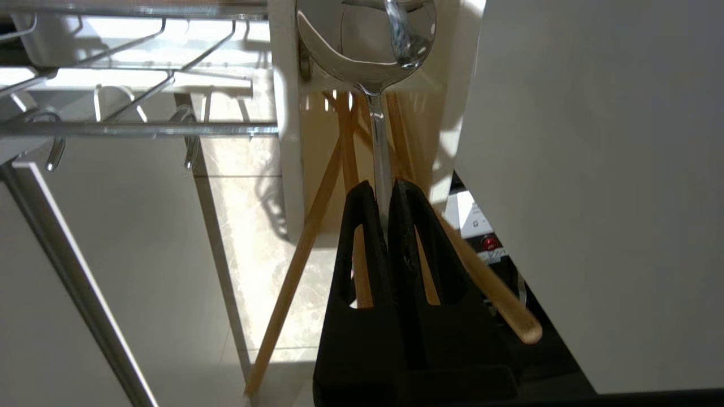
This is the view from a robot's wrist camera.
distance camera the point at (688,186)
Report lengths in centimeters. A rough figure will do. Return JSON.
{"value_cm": 14}
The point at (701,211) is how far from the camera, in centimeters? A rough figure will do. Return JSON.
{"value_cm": 14}
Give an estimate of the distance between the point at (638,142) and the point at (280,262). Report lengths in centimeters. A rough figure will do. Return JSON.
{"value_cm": 87}
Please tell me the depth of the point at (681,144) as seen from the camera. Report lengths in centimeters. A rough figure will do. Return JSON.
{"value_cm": 14}
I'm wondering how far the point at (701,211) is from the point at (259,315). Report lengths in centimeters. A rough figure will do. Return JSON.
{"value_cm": 103}
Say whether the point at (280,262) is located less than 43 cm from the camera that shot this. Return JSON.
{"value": false}
